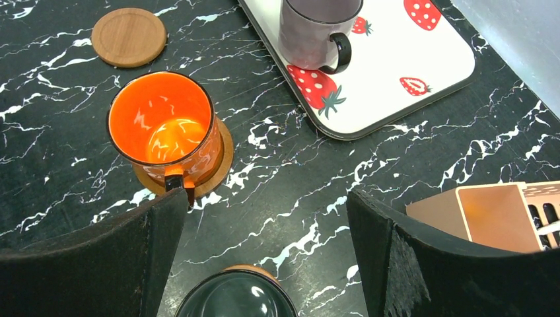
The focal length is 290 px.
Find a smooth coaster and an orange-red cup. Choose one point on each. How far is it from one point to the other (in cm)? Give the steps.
Smooth coaster: pixel (129, 34), depth: about 36.2 cm
Orange-red cup: pixel (162, 127), depth: about 30.7 cm
Offset in the image plane: about 14.1 cm
Depth offset = 36.2 - 30.7 = 5.5 cm
Straight-line distance = sqrt(offset in the image plane^2 + depth offset^2) = sqrt(14.1^2 + 5.5^2) = 15.1 cm
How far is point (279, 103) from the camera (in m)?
0.358
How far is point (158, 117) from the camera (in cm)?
29.2
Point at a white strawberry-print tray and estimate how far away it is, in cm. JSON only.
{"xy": [411, 66], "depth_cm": 39.1}
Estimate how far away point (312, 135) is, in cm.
34.9
